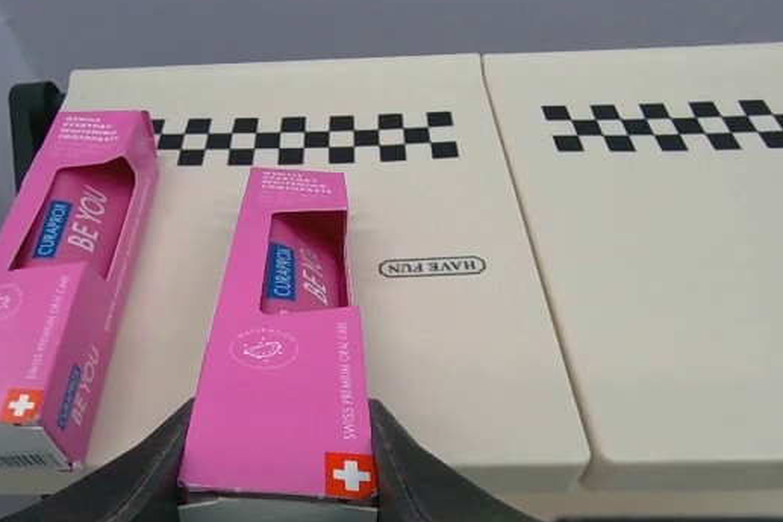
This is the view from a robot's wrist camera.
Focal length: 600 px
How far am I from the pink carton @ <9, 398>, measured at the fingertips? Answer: I'd put it at 0.08 meters.
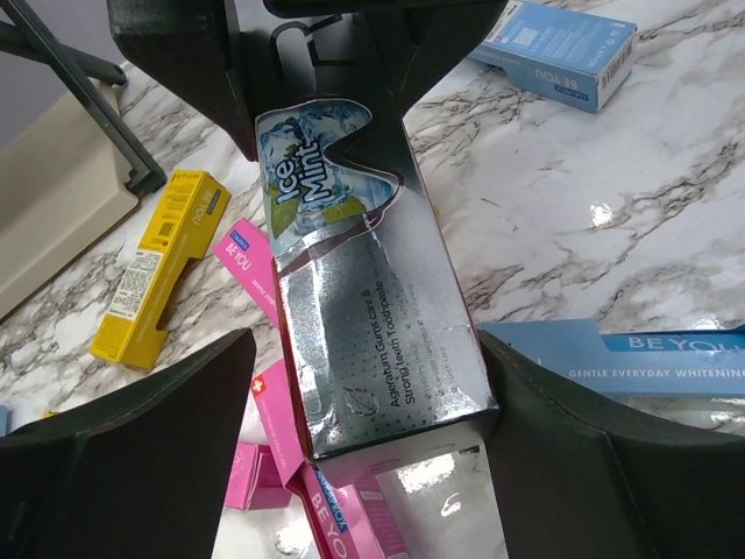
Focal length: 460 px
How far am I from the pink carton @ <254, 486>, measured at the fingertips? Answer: I'd put it at 0.13 meters.
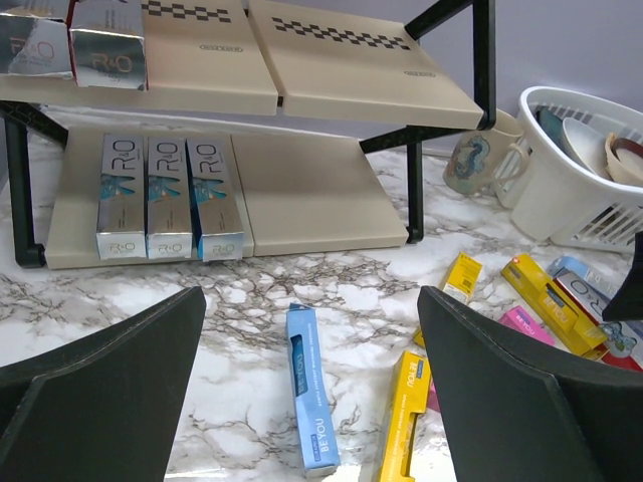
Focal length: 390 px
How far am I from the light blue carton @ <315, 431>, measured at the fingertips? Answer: I'd put it at 0.26 meters.
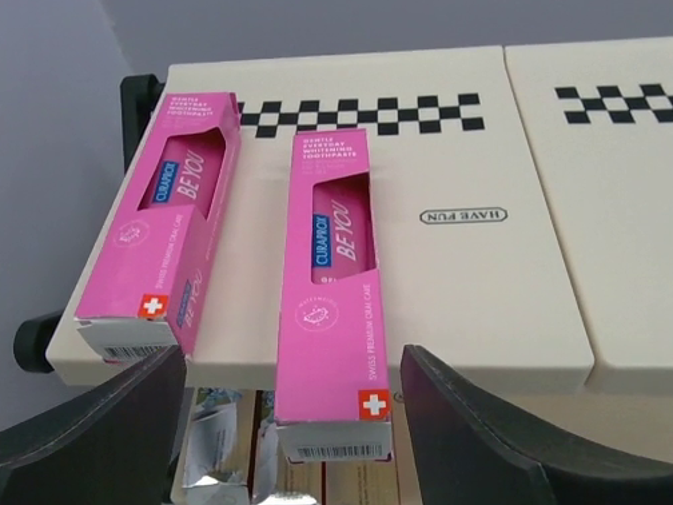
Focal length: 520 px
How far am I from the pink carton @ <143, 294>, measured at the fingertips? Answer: I'd put it at 0.08 meters.
